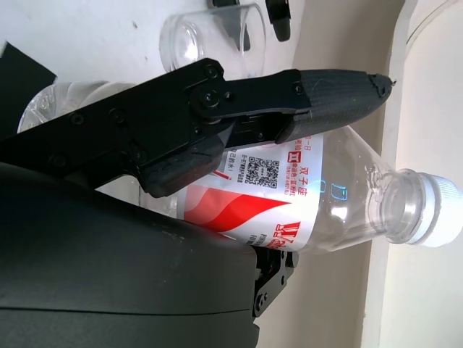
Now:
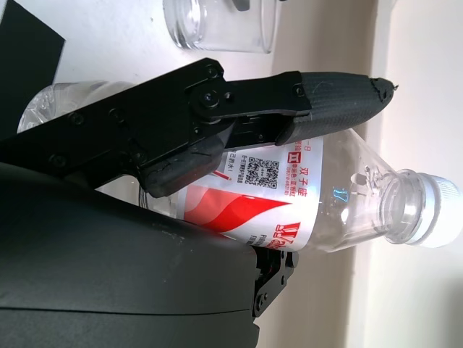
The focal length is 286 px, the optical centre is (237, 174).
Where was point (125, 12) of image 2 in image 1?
[119, 52]
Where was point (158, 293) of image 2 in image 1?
on the gripper
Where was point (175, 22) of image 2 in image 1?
[169, 60]
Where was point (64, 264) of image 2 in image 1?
on the gripper
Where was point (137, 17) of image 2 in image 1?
[131, 55]
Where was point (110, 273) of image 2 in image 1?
on the gripper
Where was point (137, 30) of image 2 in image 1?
[130, 66]
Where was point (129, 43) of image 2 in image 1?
[120, 77]
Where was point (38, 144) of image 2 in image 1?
on the gripper
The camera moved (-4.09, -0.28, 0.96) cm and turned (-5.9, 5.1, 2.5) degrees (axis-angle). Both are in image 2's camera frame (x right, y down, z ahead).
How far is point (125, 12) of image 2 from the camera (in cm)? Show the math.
In image 1: (119, 52)
Lens distortion: small
Without the rotation = (119, 52) rotated by (5.9, -5.1, -2.5) degrees = (74, 15)
Disparity in x = 74 − 125 = -51 px
Pixels from centre = 74 − 237 = -163 px
Depth = (focal length × move right − pixels from centre × move ahead) ÷ disparity = (286 × (-4.09) − (-163) × 0.96) ÷ (-51) = (-1169.74 − (-156.48)) ÷ (-51) = -1013.26 ÷ (-51) = 19.9 cm
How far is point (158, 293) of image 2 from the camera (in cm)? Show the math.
In image 1: it moves with the camera, so can't triangulate
Depth by eye ≈ 6.7 cm
